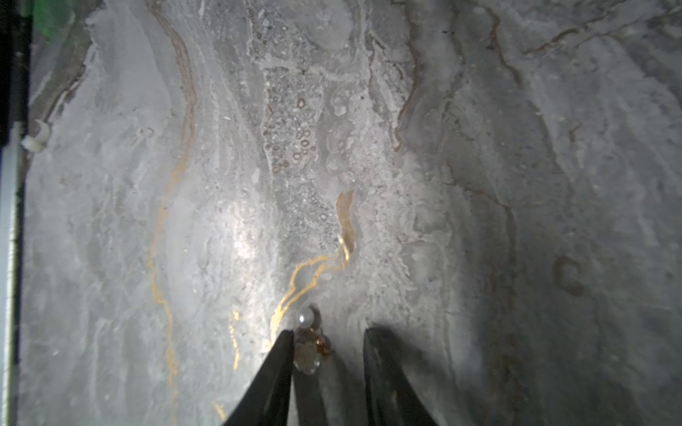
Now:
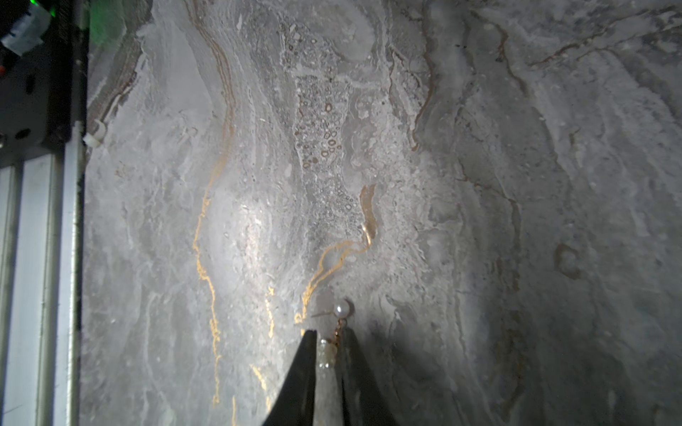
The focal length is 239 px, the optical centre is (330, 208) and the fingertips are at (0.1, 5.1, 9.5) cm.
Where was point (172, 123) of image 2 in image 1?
[125, 123]
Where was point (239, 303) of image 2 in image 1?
[199, 330]
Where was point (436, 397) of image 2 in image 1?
out of view
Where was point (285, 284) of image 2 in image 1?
[251, 307]
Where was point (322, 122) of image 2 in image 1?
[294, 120]
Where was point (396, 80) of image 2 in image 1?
[377, 71]
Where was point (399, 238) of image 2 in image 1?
[381, 251]
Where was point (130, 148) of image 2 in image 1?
[77, 152]
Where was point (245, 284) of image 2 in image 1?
[207, 307]
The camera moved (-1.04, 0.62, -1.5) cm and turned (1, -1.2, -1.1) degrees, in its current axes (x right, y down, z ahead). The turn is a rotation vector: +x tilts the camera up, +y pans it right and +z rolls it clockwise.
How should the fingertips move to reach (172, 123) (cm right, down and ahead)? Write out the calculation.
Same point in image 1: (125, 123)
Lens distortion: small
With the camera's turn undone = (125, 123) rotated by (-1, 1.2, 1.1) degrees = (136, 125)
Parallax in x = 136 − 172 = -36 px
Pixels from centre = 136 − 330 = -194 px
Depth = (focal length × move right − pixels from centre × move ahead) / parallax = (239 × (-1.04) − (-194) × (-1.5)) / (-36) = (-248.56 − 291) / (-36) = -539.56 / (-36) = 15.0 cm
Right of the camera ≈ -9.9 cm
Down from the camera ≈ -5.0 cm
From the fingertips = (right, down, depth) − fingertips = (-9.9, -5.0, 15.0) − (0.1, 5.1, 9.5) = (-10.0, -10.1, 5.5) cm
Between the fingers? no
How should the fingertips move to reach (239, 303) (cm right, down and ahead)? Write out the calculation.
Same point in image 1: (199, 330)
Lens distortion: small
With the camera's turn undone = (199, 330) rotated by (-1, 1.2, 1.1) degrees = (202, 331)
Parallax in x = 202 − 239 = -37 px
Pixels from centre = 202 − 330 = -128 px
Depth = (focal length × move right − pixels from centre × move ahead) / parallax = (239 × (-1.04) − (-128) × (-1.5)) / (-37) = (-248.56 − 192) / (-37) = -440.56 / (-37) = 11.9 cm
Right of the camera ≈ -4.6 cm
Down from the camera ≈ 4.4 cm
From the fingertips = (right, down, depth) − fingertips = (-4.6, 4.4, 11.9) − (0.1, 5.1, 9.5) = (-4.7, -0.7, 2.4) cm
Between the fingers? no
